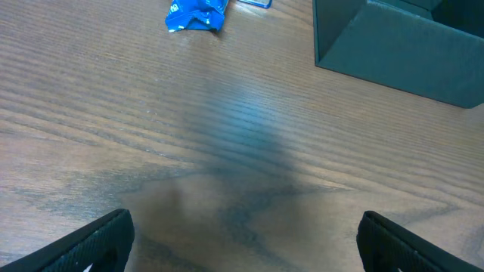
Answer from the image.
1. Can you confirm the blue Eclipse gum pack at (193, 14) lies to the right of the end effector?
No
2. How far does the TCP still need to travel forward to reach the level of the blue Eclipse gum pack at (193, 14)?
About 7 inches
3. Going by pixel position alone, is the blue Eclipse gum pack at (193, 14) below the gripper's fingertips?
No
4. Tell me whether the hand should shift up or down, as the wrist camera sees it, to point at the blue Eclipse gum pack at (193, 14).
Up
